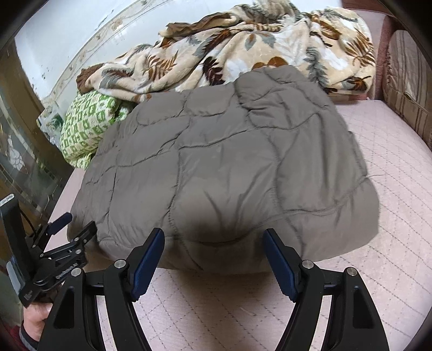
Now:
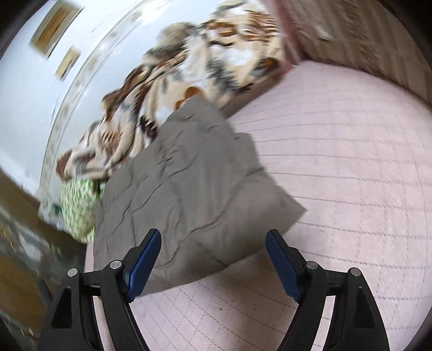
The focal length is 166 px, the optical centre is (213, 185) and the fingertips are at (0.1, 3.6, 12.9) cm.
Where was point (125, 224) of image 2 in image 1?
[163, 158]
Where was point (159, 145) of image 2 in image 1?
[236, 90]
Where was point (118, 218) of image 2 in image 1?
[152, 149]
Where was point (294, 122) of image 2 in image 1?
[368, 146]
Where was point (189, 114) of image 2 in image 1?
[285, 78]
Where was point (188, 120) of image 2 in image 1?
[284, 83]
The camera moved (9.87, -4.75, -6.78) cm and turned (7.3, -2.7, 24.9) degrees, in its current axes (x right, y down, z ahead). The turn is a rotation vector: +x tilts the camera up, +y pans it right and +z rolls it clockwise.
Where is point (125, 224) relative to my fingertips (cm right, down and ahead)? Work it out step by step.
Match in image 1: (163, 158)
Lens distortion: too large to triangulate
Depth by eye ~ 24.6 cm
Right of the camera ~ -14.8 cm
Down from the camera ~ 6.6 cm
From the fingertips = (right, down, depth) - fingertips = (-14.8, 6.6, 24.6) - (0.1, 3.6, 12.9) = (-14.9, 3.0, 11.7) cm
If I closed now, would that point be between the fingertips? no
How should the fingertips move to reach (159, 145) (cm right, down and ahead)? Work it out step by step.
Match in image 1: (236, 90)
Lens distortion: large, but it has little effect on this depth
With the camera's turn undone = (236, 90) rotated by (-7.3, 2.7, -24.9) degrees = (207, 113)
Shift in x = 207 - 159 = 48 px
Pixels from centre = 207 - 213 = -6 px
Depth = (focal length * move right - pixels from centre * move ahead) / shift = (166 * 9.87 - (-6) * (-6.78)) / 48 = (1638.42 - 40.68) / 48 = 1597.74 / 48 = 33.3 cm
Right of the camera ~ -11.3 cm
Down from the camera ~ -8.6 cm
From the fingertips = (right, down, depth) - fingertips = (-11.3, -8.6, 33.3) - (0.1, 3.6, 12.9) = (-11.4, -12.2, 20.4) cm
If I closed now, would that point be between the fingertips? no
